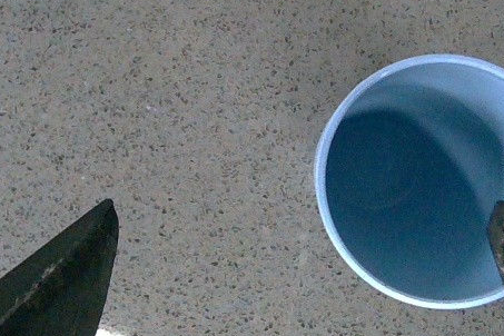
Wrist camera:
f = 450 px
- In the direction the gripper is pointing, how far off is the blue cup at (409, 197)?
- About 10.7 centimetres.
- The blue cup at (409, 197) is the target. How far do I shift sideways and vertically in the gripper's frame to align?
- 7.2 centimetres to the right / 8.2 centimetres down.
